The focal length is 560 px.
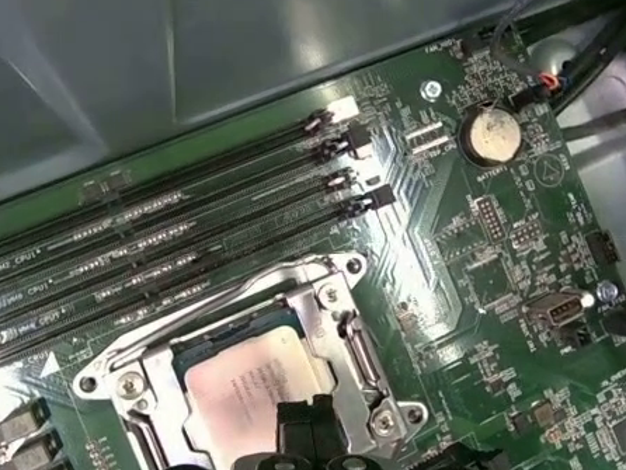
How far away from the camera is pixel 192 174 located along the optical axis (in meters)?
0.180

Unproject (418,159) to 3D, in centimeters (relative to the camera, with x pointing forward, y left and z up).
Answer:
(20.1, -3.8, 2.7)

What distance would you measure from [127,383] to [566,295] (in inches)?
6.01

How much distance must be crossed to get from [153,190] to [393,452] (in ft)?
0.393

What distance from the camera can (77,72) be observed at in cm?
9.9

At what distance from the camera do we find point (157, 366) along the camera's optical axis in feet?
0.567

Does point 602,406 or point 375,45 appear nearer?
point 375,45

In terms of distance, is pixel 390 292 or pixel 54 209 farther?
pixel 390 292

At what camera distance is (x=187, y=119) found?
0.570 ft

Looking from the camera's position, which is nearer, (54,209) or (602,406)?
(54,209)

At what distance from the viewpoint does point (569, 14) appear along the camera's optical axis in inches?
9.29

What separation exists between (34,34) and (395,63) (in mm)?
145

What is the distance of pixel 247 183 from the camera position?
0.604 feet

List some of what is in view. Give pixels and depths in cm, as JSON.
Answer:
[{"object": "cpu cover", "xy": [341, 348], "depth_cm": 18.6}]

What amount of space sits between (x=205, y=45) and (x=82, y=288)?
0.096 meters

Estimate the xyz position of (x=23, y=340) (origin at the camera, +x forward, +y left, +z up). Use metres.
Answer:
(0.168, 0.090, -0.033)

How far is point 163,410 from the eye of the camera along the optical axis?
172mm

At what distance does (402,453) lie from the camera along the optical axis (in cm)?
19.7
